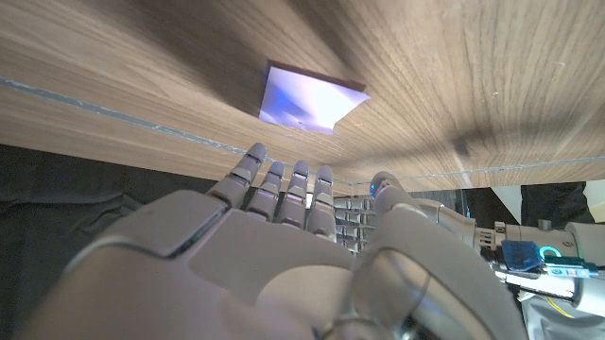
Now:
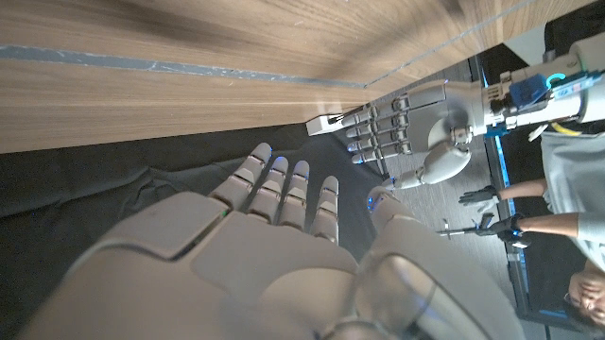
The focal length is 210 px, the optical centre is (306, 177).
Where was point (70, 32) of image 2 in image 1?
[94, 94]
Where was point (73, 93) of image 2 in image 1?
[78, 123]
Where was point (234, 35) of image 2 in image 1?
[231, 129]
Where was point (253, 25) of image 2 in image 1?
[248, 127]
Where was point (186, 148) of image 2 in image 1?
[168, 185]
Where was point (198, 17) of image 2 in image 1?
[203, 113]
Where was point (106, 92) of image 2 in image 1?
[109, 130]
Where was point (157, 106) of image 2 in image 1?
[152, 150]
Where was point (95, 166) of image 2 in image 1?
[71, 178]
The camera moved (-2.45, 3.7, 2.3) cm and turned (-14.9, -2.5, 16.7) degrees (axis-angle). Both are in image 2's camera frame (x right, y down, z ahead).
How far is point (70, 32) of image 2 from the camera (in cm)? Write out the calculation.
Match in image 1: (94, 94)
Lens distortion: small, but non-square pixels can throw off triangulation
Depth by eye ≈ 14.6 cm
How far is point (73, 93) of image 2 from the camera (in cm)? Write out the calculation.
Match in image 1: (78, 123)
Lens distortion: small
Corrected for the turn = (78, 123) rotated by (14.9, 2.5, -16.7) degrees = (71, 136)
Parallax in y = 136 - 93 = 43 px
Pixels from centre = 136 - 177 = -41 px
Depth = (focal length * move down - pixels from centre * move ahead) / parallax = (210 * 3.7 - (-41) * 2.3) / 43 = (777 - (-94.3)) / 43 = 871.3 / 43 = 20.3 cm
